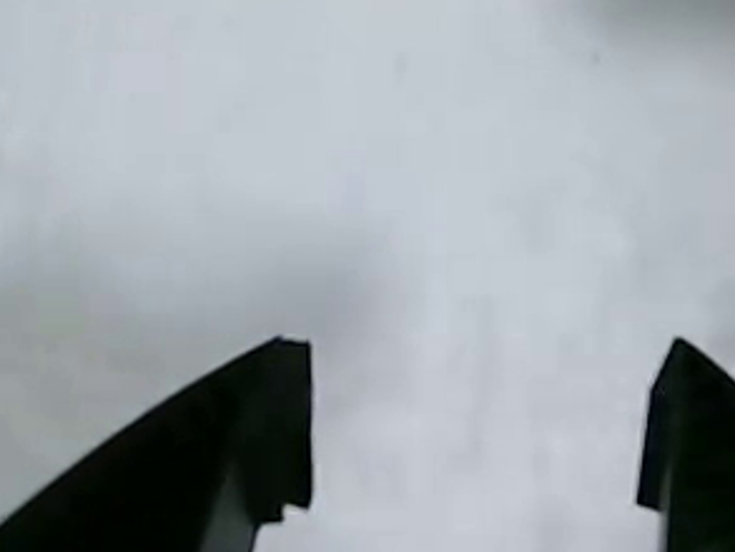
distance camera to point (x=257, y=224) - 0.18 m
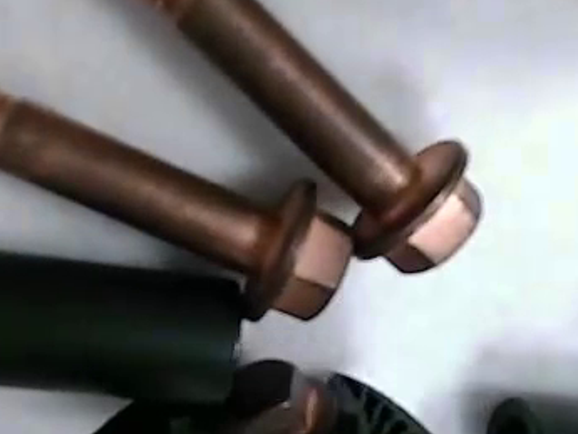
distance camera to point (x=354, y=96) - 0.10 m
